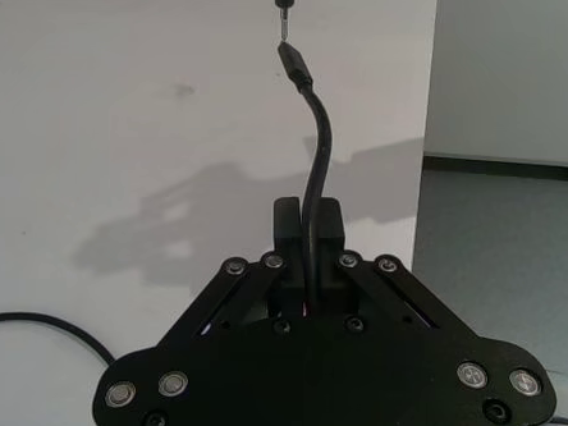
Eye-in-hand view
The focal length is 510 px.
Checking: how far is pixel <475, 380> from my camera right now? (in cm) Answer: Roughly 10.8 centimeters from the viewpoint.
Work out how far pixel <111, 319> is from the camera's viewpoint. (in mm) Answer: Maybe 301 millimeters.
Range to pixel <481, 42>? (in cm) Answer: Estimated at 98.2 centimeters.
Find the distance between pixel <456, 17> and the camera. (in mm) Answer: Its depth is about 954 millimeters.
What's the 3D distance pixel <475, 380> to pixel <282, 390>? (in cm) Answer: Best guess: 4.1 centimeters.
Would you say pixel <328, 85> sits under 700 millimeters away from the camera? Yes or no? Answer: Yes
